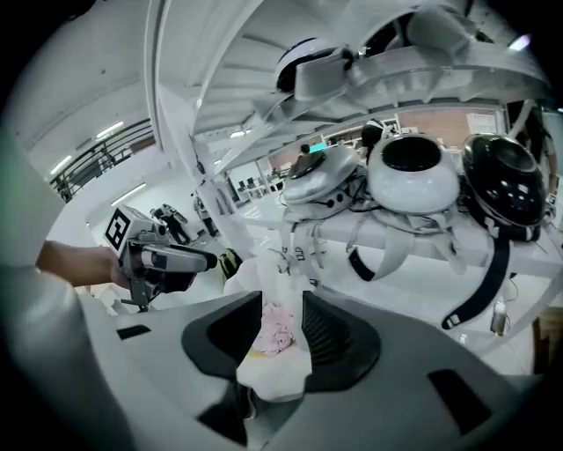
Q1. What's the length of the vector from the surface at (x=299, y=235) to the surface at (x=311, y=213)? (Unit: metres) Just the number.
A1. 0.099

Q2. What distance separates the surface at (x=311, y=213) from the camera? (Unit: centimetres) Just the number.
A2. 49.1

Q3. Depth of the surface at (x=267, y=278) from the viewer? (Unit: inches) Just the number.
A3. 30.1

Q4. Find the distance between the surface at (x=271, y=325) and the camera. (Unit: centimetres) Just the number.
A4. 63.8

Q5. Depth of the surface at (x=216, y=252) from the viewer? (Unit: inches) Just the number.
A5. 103.6

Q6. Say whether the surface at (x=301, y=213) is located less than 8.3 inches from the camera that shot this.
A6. No.

